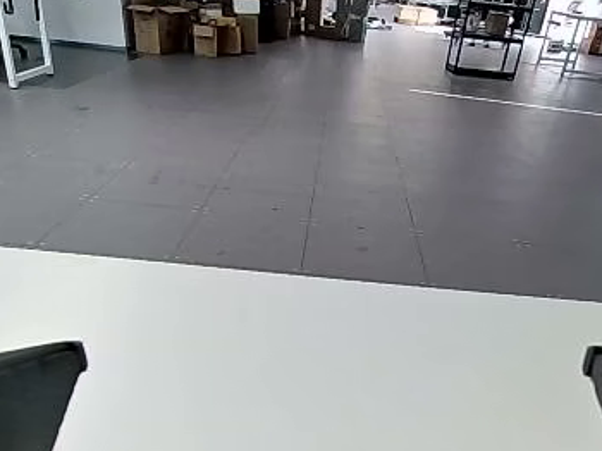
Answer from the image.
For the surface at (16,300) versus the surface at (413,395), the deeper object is the surface at (16,300).
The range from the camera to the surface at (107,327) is 38.1 cm.
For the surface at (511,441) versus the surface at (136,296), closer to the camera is the surface at (511,441).
